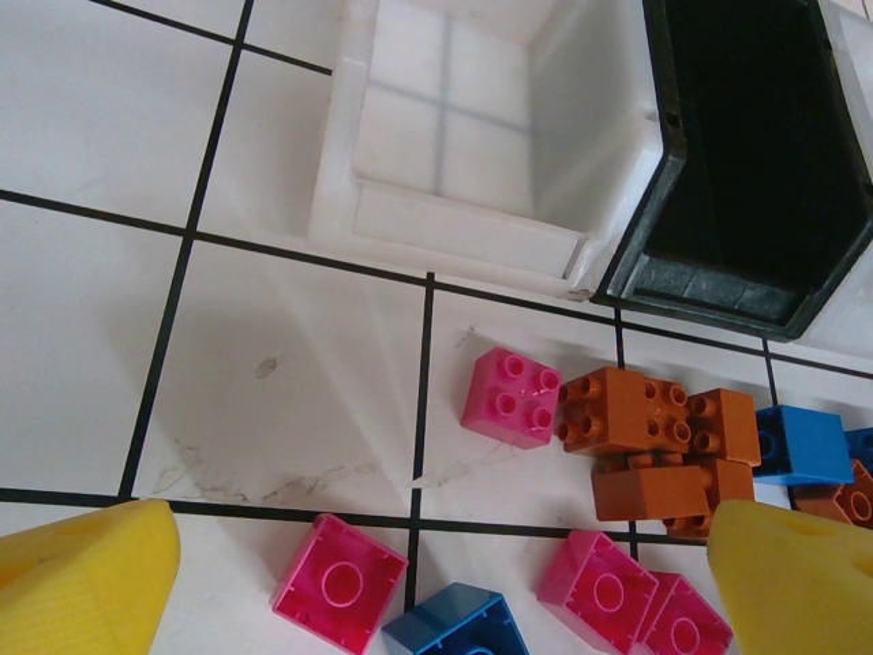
Which direction, right or left from the camera's perspective, does the blue lego at (805, 450) travel if someone pushes it directly away from the pink lego at (334, 592)?

Right

With pixel x growing to the right, is the x of the pink brick at (595, 587) minus the x of the pink lego at (334, 592) positive or negative?

Positive

Should I tell a person facing the camera to turn to their left from the pink brick at (595, 587) to find the blue lego at (805, 450)?

Yes

Which of the orange-brown lego at (723, 423) or the pink brick at (595, 587) has the larger y coordinate if y increases upward in the image?

The orange-brown lego

